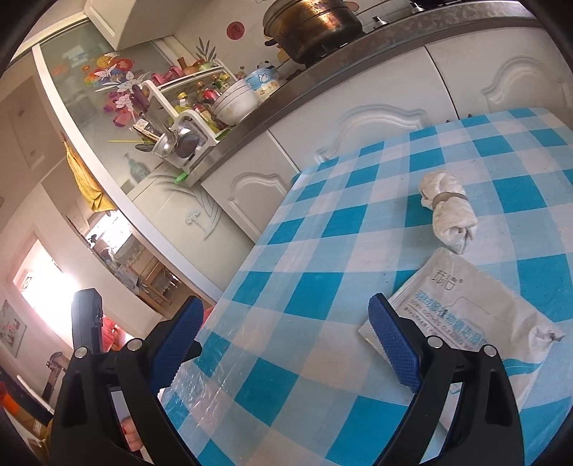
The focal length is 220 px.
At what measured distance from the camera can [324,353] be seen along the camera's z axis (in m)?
0.17

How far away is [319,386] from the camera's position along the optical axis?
143mm

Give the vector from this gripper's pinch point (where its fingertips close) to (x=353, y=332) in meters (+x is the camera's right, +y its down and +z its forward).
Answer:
(0.053, 0.041, 0.035)

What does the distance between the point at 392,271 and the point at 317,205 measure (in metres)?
0.20

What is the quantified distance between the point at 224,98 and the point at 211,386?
607 mm

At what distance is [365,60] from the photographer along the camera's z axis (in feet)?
0.92

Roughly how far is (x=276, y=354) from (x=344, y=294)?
88 mm

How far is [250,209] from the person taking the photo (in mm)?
766

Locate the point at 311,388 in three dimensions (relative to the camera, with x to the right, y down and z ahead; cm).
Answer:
(1.8, 12.0, 14.6)

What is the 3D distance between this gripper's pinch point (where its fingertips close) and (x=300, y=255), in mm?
163

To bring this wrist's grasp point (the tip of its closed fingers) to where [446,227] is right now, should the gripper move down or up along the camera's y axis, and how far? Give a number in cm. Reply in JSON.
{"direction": "up", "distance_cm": 4.4}

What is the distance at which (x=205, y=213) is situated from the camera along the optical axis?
87.2 cm

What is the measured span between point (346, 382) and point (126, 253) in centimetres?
263.7

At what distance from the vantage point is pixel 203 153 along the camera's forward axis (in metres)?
0.63

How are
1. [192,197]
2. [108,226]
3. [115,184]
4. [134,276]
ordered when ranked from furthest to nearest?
[108,226]
[134,276]
[192,197]
[115,184]

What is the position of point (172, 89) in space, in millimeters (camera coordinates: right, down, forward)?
(-403, -517, 563)

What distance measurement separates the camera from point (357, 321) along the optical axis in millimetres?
169

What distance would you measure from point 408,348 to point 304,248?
233 millimetres

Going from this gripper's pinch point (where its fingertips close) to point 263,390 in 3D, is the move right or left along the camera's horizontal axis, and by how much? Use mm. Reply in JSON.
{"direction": "left", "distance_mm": 24}

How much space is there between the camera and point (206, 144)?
0.60 m

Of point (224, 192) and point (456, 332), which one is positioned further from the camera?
point (224, 192)

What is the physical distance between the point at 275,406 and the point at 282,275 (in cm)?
16.5

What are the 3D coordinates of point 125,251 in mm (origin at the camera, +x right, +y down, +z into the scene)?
(-1834, 155, 1994)

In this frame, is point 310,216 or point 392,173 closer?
point 392,173

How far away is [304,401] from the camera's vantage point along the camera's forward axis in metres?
0.14

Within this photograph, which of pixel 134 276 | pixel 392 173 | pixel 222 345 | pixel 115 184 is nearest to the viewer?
pixel 222 345
